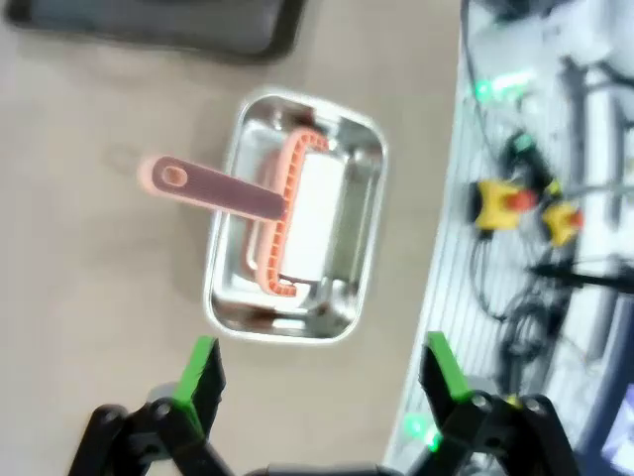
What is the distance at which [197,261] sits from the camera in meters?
0.295

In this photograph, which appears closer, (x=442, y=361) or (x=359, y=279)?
(x=442, y=361)

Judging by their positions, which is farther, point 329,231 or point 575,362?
point 575,362

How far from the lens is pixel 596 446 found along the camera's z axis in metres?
0.579

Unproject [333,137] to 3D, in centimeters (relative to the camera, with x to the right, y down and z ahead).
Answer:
(1.6, -9.5, 31.3)

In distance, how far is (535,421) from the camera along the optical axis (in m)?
0.077

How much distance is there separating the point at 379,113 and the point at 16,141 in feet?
1.148

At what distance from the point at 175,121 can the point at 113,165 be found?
6.4cm

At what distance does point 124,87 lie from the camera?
256mm

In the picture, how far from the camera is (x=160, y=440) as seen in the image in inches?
3.27

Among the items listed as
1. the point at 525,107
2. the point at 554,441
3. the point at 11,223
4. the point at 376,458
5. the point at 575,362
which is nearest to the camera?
the point at 554,441

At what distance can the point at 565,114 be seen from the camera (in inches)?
28.46

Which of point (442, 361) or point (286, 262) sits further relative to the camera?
point (286, 262)

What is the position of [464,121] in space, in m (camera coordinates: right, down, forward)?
(0.265, -0.219, 0.583)

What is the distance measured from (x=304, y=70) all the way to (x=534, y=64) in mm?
457

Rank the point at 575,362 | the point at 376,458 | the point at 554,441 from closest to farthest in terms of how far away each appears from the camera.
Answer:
the point at 554,441 → the point at 376,458 → the point at 575,362

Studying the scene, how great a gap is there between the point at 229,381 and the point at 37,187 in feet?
0.805

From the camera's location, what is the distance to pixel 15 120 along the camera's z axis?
218 millimetres

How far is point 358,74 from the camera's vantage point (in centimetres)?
33.7

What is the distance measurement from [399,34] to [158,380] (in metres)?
0.437

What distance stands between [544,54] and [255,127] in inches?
20.31

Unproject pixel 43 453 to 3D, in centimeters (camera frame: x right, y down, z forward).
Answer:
(-27.8, 21.4, 24.3)

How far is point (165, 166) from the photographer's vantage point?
0.187 metres
